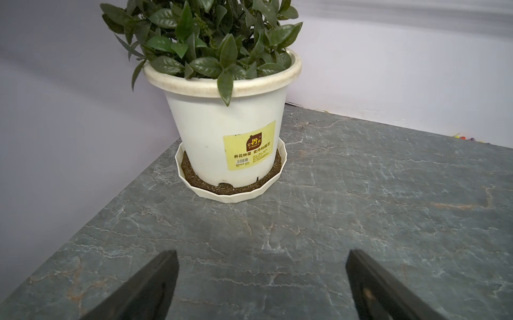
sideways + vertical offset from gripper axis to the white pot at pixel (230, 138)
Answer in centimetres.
left by 2.8 / up by 2.1

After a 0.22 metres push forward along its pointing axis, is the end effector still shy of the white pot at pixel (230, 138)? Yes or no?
No

